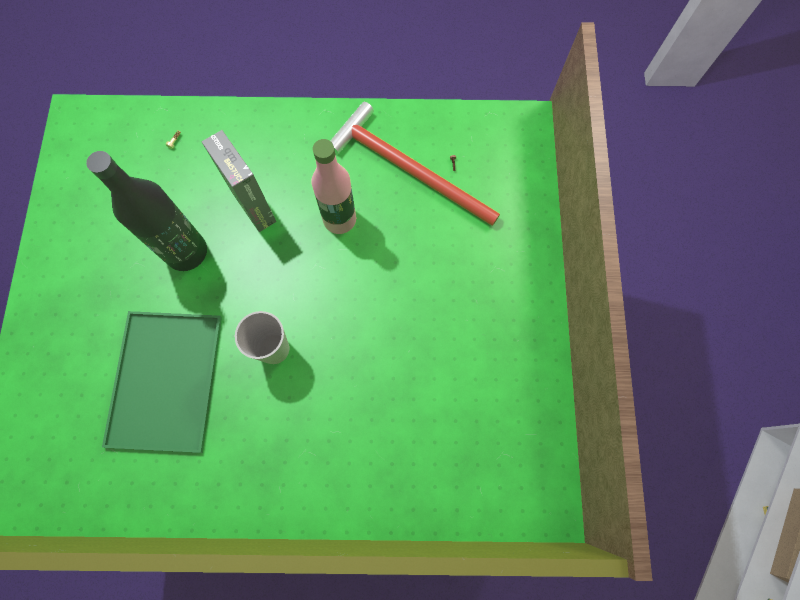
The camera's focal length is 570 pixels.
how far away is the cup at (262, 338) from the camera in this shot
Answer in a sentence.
The estimated depth of the cup at (262, 338) from the camera is 93.4 cm.

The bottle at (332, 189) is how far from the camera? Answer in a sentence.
The estimated depth of the bottle at (332, 189) from the camera is 85.5 cm.

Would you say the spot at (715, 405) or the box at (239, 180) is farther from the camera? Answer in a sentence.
Between the spot at (715, 405) and the box at (239, 180), the one lying at greater depth is the spot at (715, 405).

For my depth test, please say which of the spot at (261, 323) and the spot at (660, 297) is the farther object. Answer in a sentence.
Of the spot at (261, 323) and the spot at (660, 297), the one with the larger depth is the spot at (660, 297).

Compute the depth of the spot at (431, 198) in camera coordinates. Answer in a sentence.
The z-distance from the camera to the spot at (431, 198) is 102.2 cm.

